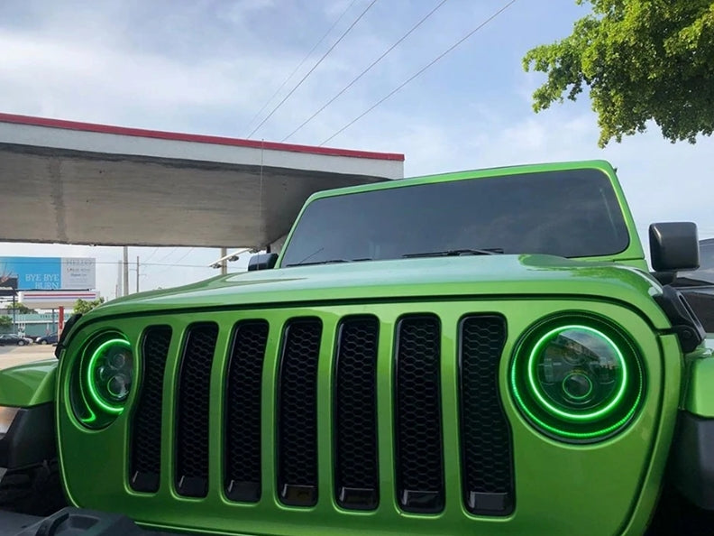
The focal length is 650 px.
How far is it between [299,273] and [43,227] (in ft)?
65.6

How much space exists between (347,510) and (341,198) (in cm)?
250

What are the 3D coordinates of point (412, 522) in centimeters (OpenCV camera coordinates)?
(13, 58, 149)

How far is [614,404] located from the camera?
145 cm

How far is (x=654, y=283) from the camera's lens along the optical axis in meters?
1.85

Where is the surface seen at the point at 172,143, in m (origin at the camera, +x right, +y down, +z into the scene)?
(-3.42, -2.30, 12.15)

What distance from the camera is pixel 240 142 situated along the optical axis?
500 inches

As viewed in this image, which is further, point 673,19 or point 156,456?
point 673,19

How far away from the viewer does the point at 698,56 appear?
932 centimetres

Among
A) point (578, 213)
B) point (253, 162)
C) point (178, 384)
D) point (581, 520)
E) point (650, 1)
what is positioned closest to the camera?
point (581, 520)

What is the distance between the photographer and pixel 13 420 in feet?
6.37

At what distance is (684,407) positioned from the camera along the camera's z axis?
1.43 metres

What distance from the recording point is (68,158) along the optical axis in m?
11.9

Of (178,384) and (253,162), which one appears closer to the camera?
(178,384)

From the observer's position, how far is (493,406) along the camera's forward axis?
1523mm

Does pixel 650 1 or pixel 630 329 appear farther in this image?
pixel 650 1

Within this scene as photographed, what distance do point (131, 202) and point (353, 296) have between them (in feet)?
52.1

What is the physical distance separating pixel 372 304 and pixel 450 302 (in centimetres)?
19

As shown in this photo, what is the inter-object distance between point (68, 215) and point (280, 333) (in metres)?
17.9

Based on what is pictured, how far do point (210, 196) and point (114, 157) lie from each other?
3.77 metres

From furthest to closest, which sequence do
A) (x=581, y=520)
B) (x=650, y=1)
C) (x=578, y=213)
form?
(x=650, y=1), (x=578, y=213), (x=581, y=520)

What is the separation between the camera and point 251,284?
1990mm

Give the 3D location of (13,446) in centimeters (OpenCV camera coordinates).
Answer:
(-100, 52, 191)
